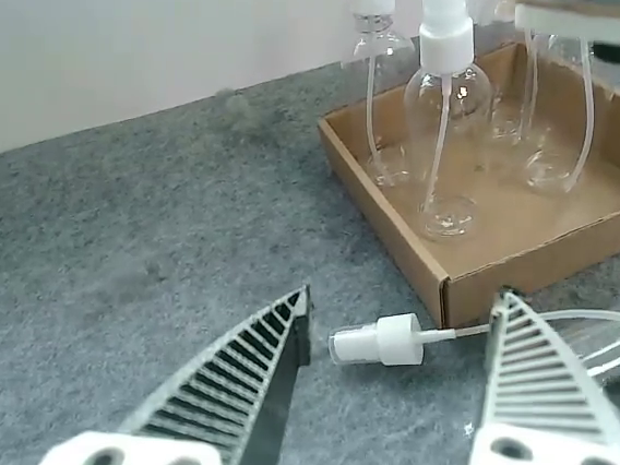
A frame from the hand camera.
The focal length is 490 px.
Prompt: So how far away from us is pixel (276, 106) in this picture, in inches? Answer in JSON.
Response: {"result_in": 16.2}

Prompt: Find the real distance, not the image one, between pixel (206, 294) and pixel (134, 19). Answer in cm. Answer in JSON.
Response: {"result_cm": 24.4}

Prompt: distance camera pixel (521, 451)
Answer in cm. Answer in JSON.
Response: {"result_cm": 7.7}

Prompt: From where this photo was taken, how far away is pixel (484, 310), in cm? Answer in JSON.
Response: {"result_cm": 23.2}

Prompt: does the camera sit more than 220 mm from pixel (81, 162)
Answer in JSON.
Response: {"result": true}

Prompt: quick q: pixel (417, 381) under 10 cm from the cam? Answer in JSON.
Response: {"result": false}

